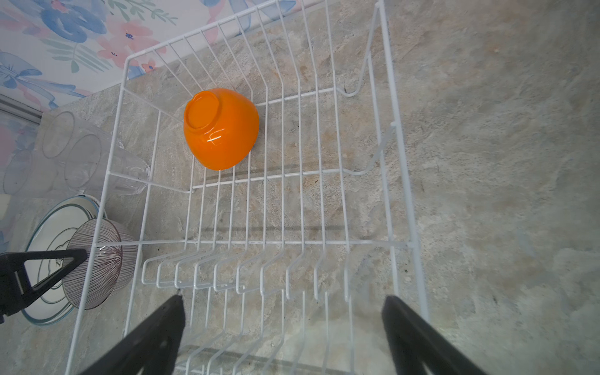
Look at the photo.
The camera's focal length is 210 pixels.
The surface at (137,356) and the surface at (317,324): distance in millimeters? about 230 millimeters
Distance to the surface at (183,187) exceeds distance to the surface at (317,324) by how much in millimeters? about 113 millimeters
Need to know how much deeper the surface at (104,18) is than the surface at (228,251). Report lengths in millimeters. about 82 millimeters
Please tell me the depth of the surface at (137,356) as seen from the camera. Report lengths in millimeters. about 65 millimeters
Camera distance of the surface at (451,116) in millimeters? about 253 millimeters
What's the depth to the surface at (77,172) in millimeters? about 346 millimeters
dist the surface at (228,251) to the surface at (183,187) in millimeters? about 140 millimeters
